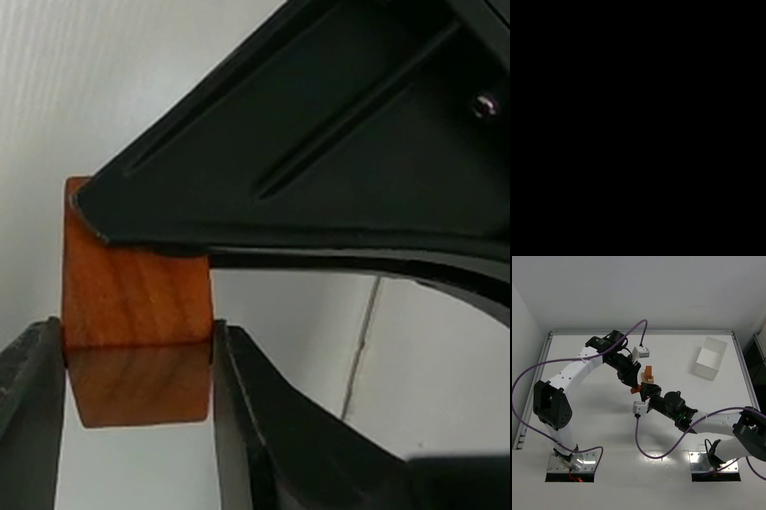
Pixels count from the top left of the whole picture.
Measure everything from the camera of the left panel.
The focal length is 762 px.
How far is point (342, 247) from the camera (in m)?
0.15
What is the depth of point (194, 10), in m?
0.35
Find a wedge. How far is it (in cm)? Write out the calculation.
Location: (136, 336)
Opposite edges: (62, 302), (212, 302)
Size in the image = 212 - 62 = 150 px
True size ≈ 2.9 cm
Distance = focal length × true size / size in the image = 762 × 2.9 / 150 = 14.7 cm
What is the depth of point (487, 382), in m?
0.46
